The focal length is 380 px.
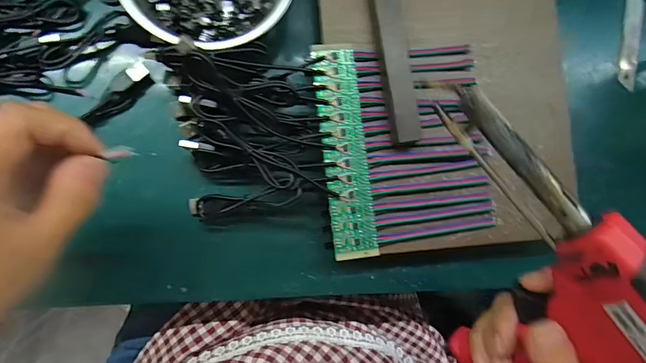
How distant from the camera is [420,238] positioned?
11.93 inches

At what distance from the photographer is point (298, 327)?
13.92 inches

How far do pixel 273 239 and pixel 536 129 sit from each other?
0.237m

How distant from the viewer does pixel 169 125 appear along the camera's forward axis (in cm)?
31.3

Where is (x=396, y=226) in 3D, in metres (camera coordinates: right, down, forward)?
(0.057, 0.035, 0.299)

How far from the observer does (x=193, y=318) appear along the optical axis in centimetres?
35.9

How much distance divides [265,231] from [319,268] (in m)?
0.055

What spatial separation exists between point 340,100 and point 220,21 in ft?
0.395

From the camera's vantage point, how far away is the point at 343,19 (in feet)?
0.997

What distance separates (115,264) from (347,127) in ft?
0.657

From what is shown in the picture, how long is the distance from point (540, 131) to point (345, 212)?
0.581ft

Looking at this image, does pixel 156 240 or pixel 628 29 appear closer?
pixel 156 240

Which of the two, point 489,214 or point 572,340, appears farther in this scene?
point 489,214

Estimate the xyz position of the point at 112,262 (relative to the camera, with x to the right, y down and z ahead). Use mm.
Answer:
(-153, 59, 280)

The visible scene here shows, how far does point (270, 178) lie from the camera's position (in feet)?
0.914

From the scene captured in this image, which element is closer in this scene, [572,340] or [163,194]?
[572,340]

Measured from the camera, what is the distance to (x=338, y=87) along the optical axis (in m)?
0.298

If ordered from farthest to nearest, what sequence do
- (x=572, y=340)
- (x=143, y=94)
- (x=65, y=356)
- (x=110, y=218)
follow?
(x=65, y=356)
(x=143, y=94)
(x=110, y=218)
(x=572, y=340)

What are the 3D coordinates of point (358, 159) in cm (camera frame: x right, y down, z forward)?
(2.8, -1.7, 29.6)

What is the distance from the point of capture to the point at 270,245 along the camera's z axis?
322 mm

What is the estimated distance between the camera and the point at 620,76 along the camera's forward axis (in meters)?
0.374

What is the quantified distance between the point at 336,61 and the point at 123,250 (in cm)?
21.6

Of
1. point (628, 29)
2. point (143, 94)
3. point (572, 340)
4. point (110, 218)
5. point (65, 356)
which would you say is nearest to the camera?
point (572, 340)
